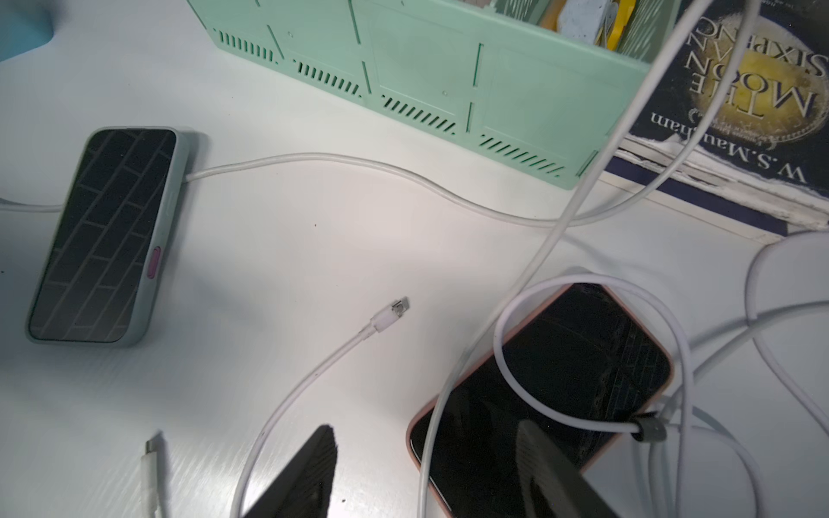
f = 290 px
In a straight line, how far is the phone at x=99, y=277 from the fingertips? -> 24.1 cm from the fingertips.
